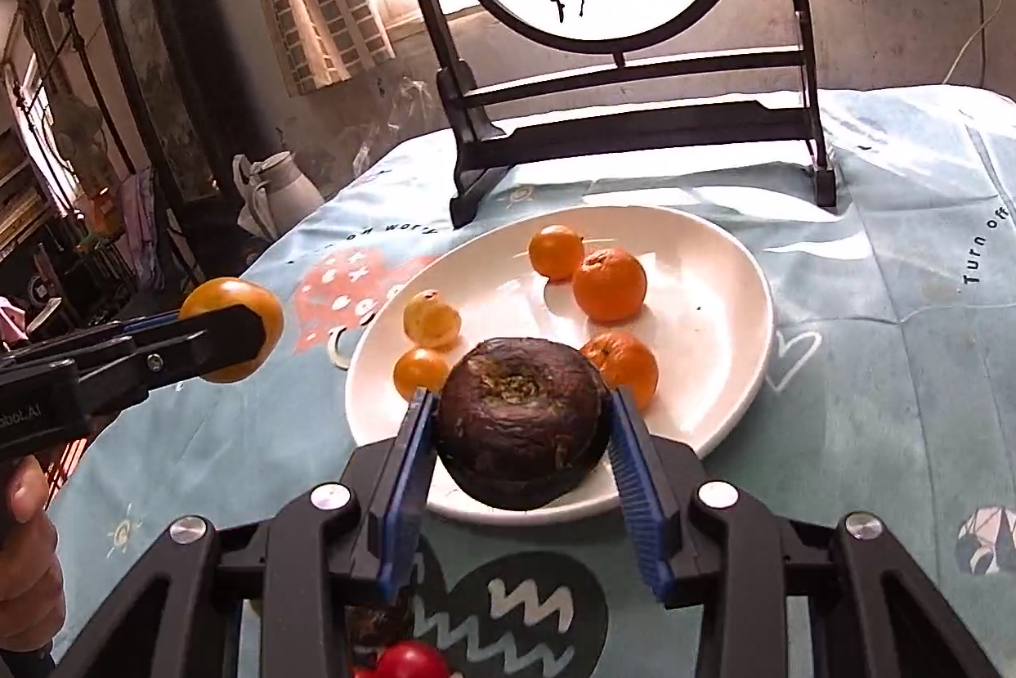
the dark brown wrinkled fruit at (521, 424) est. width (cm): 3.9
